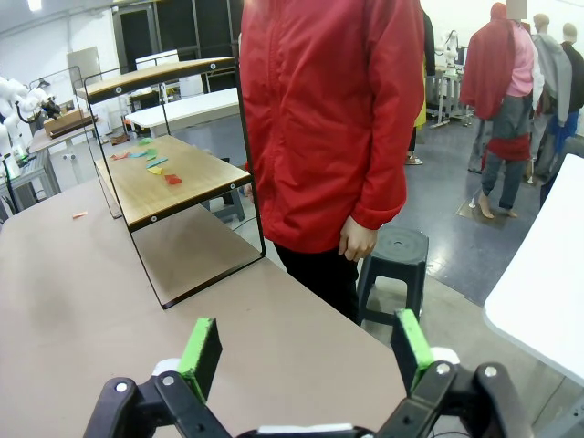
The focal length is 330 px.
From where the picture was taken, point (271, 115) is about 67.8 centimeters away.
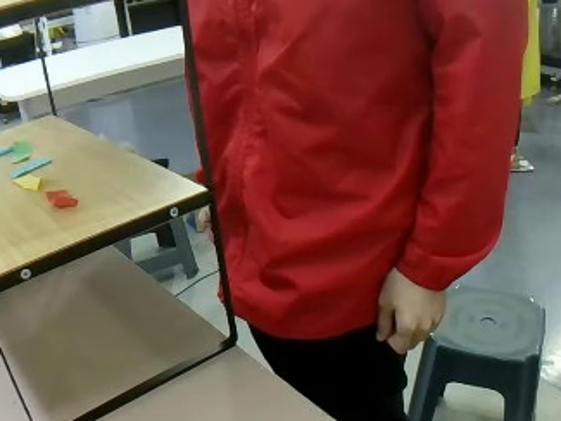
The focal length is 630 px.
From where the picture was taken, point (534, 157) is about 318.7 centimeters away.
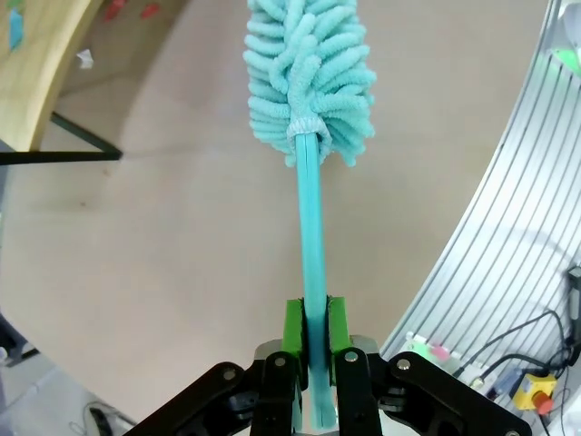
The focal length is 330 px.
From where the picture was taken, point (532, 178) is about 46.7 centimeters away.
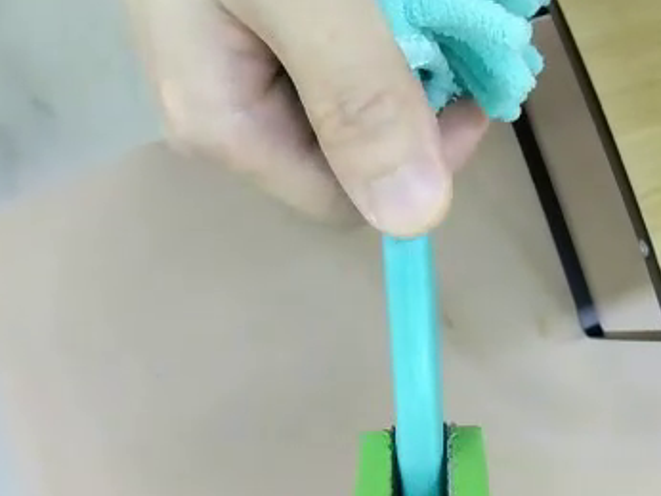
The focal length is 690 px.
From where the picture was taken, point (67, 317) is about 45.1 centimeters away.
